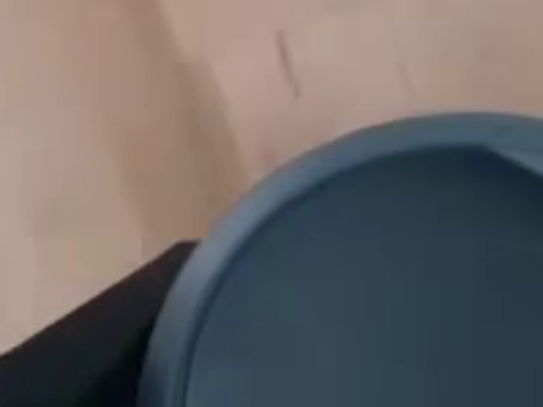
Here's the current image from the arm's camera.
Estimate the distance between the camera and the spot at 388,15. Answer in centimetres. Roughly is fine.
18cm.

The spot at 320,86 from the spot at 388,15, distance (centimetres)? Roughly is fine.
2cm.

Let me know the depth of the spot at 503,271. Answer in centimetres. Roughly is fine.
9cm.

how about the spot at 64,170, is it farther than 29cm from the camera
Nope.

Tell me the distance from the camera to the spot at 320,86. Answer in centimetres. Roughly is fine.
19cm.

